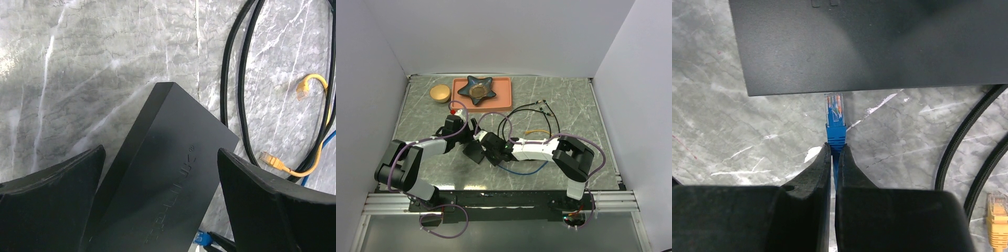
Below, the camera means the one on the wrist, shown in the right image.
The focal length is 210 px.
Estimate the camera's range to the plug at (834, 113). 13.2 cm
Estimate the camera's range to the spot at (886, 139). 15.3 cm
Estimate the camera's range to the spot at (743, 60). 11.6 cm
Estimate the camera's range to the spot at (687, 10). 13.3 cm
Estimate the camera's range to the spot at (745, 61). 11.6 cm
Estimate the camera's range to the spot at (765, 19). 10.8 cm
